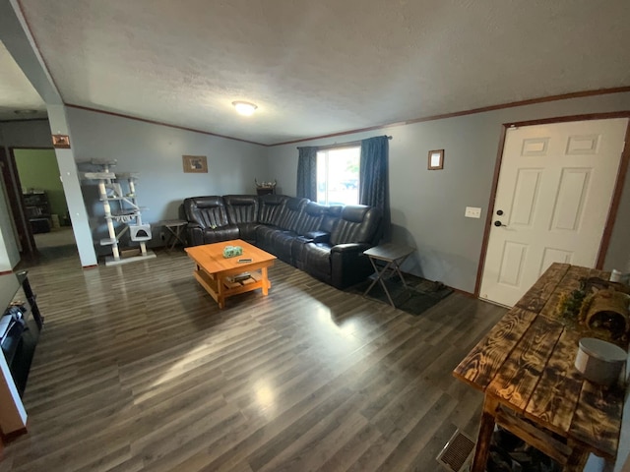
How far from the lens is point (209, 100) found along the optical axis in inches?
127

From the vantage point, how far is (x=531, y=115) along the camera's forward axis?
236cm

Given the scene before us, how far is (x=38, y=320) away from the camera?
2.30 m

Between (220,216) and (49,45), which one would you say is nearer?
(49,45)

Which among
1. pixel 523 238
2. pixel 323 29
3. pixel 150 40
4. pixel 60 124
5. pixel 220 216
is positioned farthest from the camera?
pixel 220 216

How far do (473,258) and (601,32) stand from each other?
6.83ft

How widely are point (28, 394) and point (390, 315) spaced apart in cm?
279

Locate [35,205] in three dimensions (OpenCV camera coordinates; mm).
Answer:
(-7430, -826, 6695)

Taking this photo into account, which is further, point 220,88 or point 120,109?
point 120,109

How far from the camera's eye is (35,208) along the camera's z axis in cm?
651

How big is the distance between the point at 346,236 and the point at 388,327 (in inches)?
62.8

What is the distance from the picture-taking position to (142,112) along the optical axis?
4.08m

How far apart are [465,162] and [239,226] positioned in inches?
152

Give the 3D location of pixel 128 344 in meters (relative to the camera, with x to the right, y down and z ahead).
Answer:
(-1.56, 0.91, 2.10)

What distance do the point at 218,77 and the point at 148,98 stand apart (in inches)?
62.7

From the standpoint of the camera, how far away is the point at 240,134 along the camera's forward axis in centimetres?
515

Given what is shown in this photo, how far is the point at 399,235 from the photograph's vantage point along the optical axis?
12.0 ft

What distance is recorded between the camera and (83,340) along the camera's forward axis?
2146 millimetres

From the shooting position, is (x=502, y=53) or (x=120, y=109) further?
(x=120, y=109)

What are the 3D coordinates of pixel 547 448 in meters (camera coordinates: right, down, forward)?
(0.80, 0.73, 0.86)

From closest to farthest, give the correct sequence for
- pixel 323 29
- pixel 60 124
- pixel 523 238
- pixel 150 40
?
pixel 323 29, pixel 150 40, pixel 523 238, pixel 60 124

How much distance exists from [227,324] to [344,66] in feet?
8.16

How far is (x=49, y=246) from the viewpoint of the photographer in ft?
16.9
